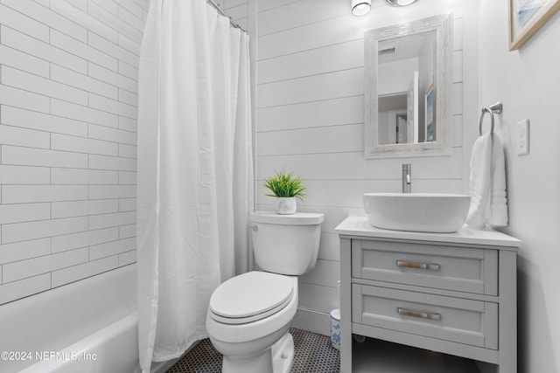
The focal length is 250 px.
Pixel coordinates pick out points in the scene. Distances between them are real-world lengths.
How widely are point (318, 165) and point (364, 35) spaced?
2.81ft

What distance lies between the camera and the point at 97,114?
5.19ft

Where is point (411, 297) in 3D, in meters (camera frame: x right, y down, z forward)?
(0.54, 0.46, 1.03)

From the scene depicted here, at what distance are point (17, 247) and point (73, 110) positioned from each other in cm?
78

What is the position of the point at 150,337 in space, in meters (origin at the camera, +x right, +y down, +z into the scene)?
(-0.56, 0.65, 1.09)

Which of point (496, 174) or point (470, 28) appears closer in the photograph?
point (496, 174)

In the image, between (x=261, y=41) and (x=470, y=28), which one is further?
(x=261, y=41)

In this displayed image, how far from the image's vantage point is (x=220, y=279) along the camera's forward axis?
63.1 inches

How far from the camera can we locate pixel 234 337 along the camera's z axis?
0.99 m

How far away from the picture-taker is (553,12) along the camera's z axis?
0.72m

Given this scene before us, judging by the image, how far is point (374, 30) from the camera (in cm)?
154

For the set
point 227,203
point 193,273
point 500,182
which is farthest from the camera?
point 227,203

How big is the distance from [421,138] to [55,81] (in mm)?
2064

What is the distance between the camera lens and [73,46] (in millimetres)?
1441

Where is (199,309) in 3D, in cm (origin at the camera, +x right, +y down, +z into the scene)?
(-44, 68, 140)

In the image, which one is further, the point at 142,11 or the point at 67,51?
the point at 142,11

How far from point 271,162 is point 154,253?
1026 millimetres

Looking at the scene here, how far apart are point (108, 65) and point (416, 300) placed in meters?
2.16

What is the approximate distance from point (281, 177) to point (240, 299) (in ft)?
2.69

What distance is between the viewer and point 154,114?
1.12 meters

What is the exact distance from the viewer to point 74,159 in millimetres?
1467

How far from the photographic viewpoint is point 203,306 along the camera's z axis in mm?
1407

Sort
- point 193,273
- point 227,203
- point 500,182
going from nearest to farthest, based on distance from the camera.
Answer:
point 500,182 < point 193,273 < point 227,203
